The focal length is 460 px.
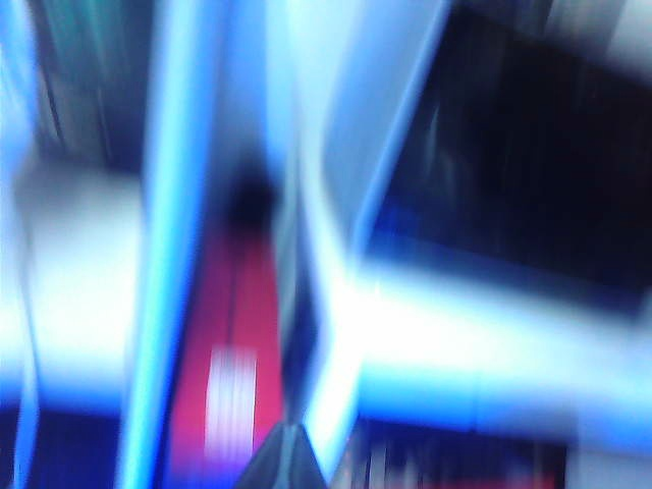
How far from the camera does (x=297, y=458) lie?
0.08 metres
